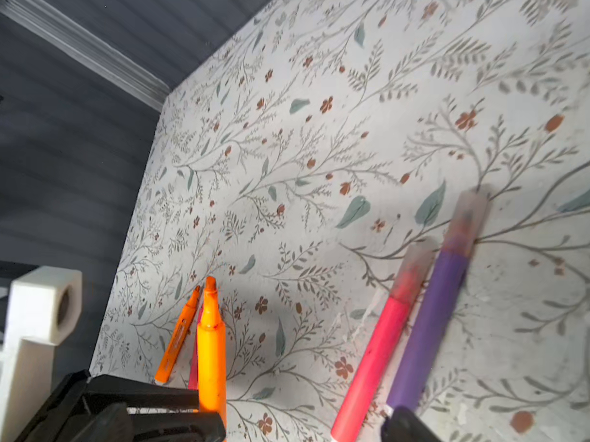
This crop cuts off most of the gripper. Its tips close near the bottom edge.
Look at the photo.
Prompt: How far off is the purple pen near <437, 307> from whoever took this picture?
Response: 19.0 cm

Prompt: Measured only along the gripper's pointing direction, how far away from the fingertips is the pink pen near <418, 260>?
Response: 12.0 cm

Prompt: You're trying to reach the pink pen near <418, 260>. Move left or right?
Response: right

